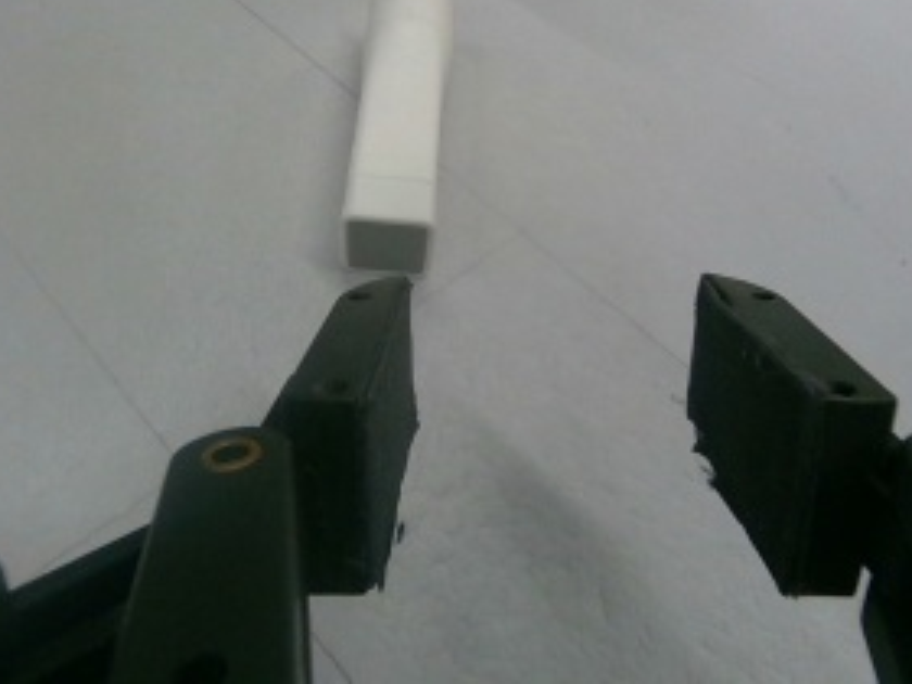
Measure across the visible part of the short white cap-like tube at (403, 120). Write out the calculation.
Physical span ≈ 1.9 cm
Edge pixels: (358, 117), (439, 124)
Span in the image = √((439 - 358)² + (124 - 117)²) = 81 px
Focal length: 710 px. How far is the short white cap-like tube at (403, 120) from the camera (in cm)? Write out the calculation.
Distance from the camera = focal length × physical span / span in the image = 710 × 1.9 / 81 = 16.7 cm
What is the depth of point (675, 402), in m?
0.154
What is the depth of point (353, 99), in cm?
19.6
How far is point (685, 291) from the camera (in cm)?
17.2
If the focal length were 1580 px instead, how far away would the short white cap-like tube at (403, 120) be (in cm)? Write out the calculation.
Distance from the camera = focal length × physical span / span in the image = 1580 × 1.9 / 81 = 37.1 cm
